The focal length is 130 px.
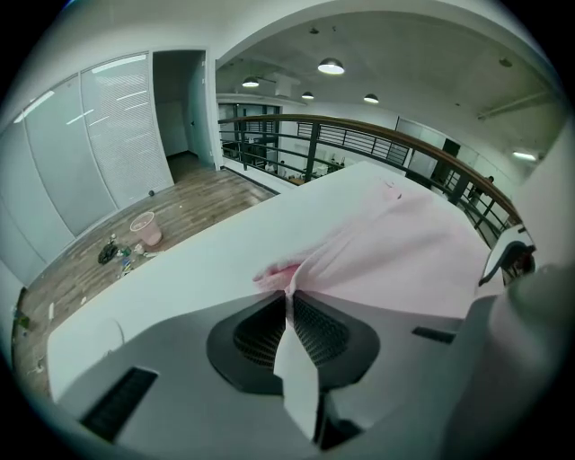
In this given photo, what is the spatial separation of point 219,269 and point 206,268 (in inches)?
0.65

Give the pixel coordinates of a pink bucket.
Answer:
(145, 229)

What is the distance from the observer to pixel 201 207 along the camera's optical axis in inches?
58.91

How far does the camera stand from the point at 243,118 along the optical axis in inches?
62.25

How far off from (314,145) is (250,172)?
1.335 meters

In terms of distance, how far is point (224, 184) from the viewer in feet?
6.478

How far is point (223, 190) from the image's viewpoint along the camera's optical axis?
183.7cm

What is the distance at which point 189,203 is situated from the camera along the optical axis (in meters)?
1.568

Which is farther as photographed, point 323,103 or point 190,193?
point 323,103

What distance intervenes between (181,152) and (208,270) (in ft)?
19.036

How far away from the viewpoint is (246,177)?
2051 millimetres

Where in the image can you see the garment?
[394, 243]

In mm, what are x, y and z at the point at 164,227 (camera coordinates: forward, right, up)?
(1215, -1362, -19)

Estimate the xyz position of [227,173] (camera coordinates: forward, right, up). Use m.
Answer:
(2.306, -1.086, 0.974)

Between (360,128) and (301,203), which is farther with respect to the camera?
(360,128)

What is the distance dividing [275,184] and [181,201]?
1346 mm

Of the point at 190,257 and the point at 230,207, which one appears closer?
the point at 190,257

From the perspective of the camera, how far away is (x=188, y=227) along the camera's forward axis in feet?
4.061

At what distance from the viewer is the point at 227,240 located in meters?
0.170
